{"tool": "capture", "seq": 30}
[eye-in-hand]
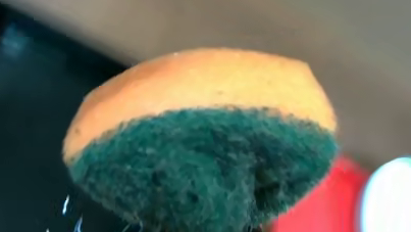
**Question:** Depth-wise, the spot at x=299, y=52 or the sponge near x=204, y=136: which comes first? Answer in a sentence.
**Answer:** Of the spot at x=299, y=52 and the sponge near x=204, y=136, the camera is closer to the sponge near x=204, y=136.

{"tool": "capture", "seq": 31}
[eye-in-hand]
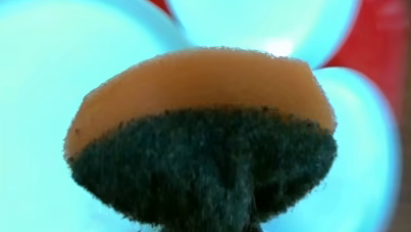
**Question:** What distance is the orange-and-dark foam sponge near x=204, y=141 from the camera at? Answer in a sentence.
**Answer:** The depth of the orange-and-dark foam sponge near x=204, y=141 is 2.6 in.

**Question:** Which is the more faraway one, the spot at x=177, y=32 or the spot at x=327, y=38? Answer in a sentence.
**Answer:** Of the spot at x=177, y=32 and the spot at x=327, y=38, the one with the larger depth is the spot at x=327, y=38.

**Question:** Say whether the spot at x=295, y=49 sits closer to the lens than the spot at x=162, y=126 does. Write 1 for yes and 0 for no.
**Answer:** 0

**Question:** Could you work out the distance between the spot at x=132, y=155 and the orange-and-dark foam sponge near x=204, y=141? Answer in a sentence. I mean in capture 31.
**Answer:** In the real scene, the spot at x=132, y=155 and the orange-and-dark foam sponge near x=204, y=141 are separated by 0.6 in, point to point.

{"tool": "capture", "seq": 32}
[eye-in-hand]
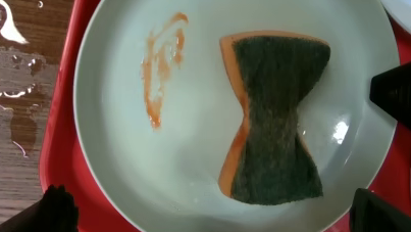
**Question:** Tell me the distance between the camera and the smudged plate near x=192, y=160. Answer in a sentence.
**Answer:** The smudged plate near x=192, y=160 lies at roughly 7.9 in from the camera.

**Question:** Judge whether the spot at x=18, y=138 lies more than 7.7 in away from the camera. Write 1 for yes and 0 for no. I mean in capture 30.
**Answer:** 1

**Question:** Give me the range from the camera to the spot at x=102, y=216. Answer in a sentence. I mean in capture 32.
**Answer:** By my estimate, the spot at x=102, y=216 is 7.6 in from the camera.

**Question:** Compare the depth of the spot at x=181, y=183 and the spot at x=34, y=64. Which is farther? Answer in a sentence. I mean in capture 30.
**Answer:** Seen from the camera, of the spot at x=181, y=183 and the spot at x=34, y=64 the further one is the spot at x=34, y=64.

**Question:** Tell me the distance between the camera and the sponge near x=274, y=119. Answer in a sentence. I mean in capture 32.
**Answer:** Looking through the camera, the sponge near x=274, y=119 is about 6.5 in away.

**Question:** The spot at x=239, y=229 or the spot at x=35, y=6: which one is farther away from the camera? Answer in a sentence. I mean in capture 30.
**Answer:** Checking the spot at x=239, y=229 against the spot at x=35, y=6, the farther from the camera turns out to be the spot at x=35, y=6.

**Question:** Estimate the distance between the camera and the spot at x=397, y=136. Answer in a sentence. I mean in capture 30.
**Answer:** The camera is separated from the spot at x=397, y=136 by 20.9 in.

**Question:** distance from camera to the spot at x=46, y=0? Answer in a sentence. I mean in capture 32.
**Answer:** From where the picture was taken, the spot at x=46, y=0 is about 6.8 in away.

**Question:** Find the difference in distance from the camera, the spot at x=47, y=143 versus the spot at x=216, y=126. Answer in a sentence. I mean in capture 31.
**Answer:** Taking the spot at x=216, y=126 as the reference, the spot at x=47, y=143 is farther away by 4.9 in.

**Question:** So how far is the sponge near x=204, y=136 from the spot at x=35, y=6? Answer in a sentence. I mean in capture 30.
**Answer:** From the sponge near x=204, y=136 to the spot at x=35, y=6 it is 11.4 in.

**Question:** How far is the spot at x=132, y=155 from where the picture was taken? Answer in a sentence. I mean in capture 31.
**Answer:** Relative to the camera, the spot at x=132, y=155 sits at a depth of 2.7 in.

